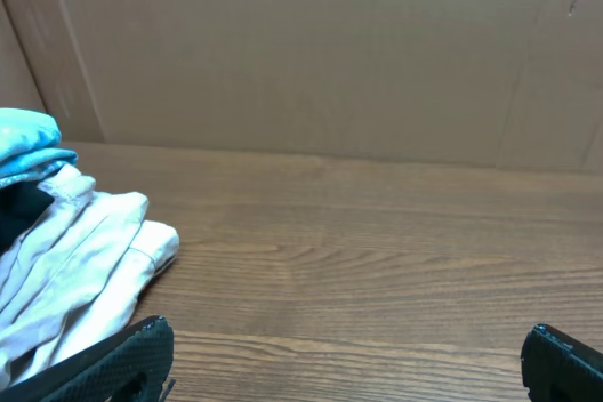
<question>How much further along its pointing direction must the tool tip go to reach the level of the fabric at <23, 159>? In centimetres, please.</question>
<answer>19.5 centimeters forward.</answer>
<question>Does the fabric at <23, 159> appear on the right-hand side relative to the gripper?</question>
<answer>no</answer>
